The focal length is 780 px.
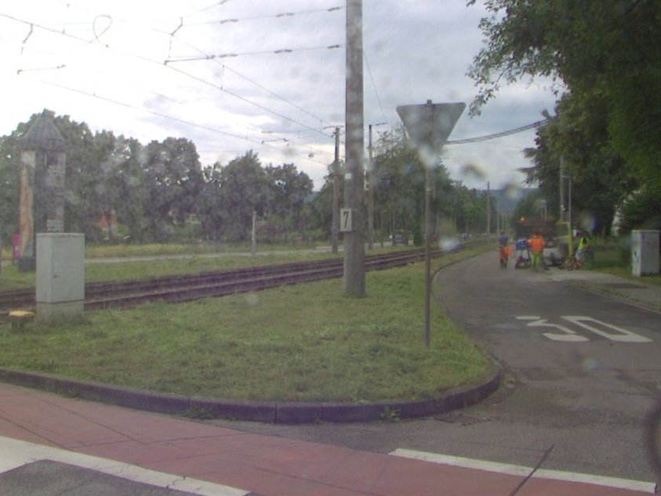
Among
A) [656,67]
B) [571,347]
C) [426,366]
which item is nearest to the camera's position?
[426,366]

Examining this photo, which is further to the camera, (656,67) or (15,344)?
(656,67)

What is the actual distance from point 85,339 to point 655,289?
1792 centimetres

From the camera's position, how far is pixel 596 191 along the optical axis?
61.4m

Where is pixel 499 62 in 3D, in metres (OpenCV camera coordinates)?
(5.07, -5.48, 24.45)

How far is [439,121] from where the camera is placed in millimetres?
9508

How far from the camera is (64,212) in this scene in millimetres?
25329

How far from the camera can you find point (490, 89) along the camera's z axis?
26.1 metres

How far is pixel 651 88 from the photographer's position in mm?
27274

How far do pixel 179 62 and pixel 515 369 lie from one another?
37.0 ft

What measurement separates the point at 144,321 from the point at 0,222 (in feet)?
209

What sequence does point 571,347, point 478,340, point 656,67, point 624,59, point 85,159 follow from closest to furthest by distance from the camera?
point 571,347 < point 478,340 < point 624,59 < point 656,67 < point 85,159

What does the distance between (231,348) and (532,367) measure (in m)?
3.80

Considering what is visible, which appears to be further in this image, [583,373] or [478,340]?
[478,340]

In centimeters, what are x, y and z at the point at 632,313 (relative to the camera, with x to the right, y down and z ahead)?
(616, 130, 1709)

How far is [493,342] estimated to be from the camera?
40.4 feet

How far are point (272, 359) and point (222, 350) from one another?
788 millimetres

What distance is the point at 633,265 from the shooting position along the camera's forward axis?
29.4m

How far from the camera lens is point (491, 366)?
368 inches

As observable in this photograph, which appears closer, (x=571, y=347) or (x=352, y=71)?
(x=571, y=347)

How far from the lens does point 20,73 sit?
17769 mm

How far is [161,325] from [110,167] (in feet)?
211

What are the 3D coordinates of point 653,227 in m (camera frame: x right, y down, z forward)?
(12.40, -0.80, 32.23)
